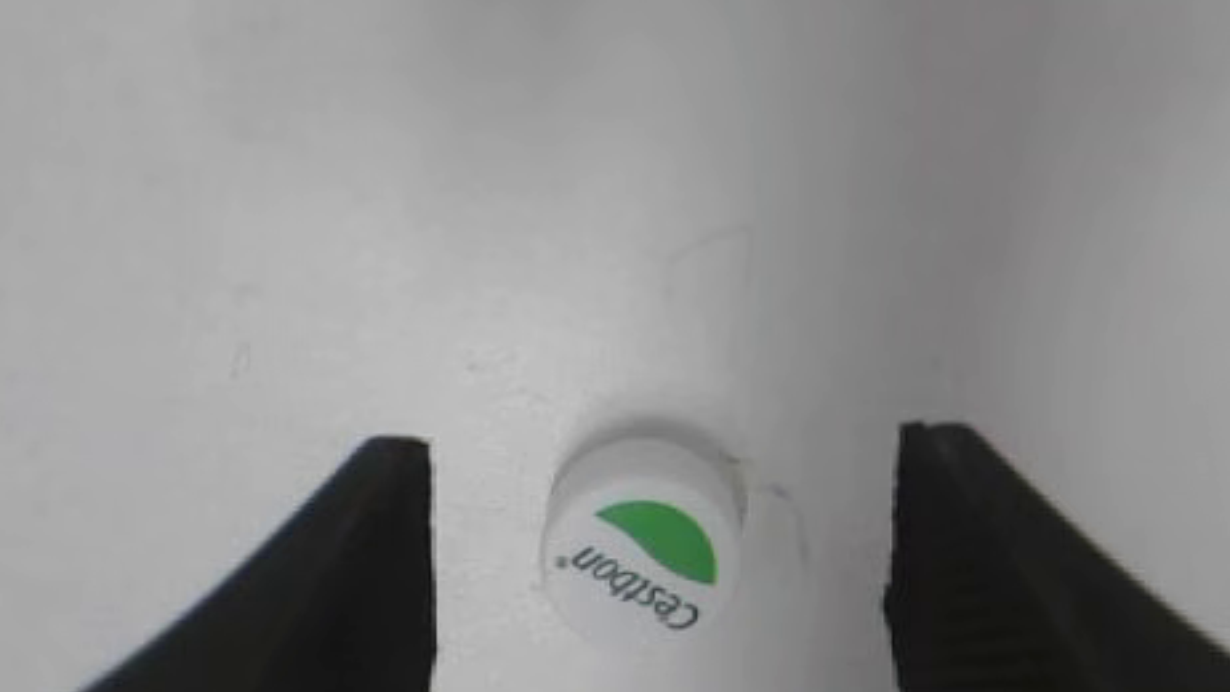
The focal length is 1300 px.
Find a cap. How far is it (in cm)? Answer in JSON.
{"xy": [642, 541], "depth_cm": 20.0}
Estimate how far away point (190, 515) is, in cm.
21.6
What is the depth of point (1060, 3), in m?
0.19
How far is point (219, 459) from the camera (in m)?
0.21
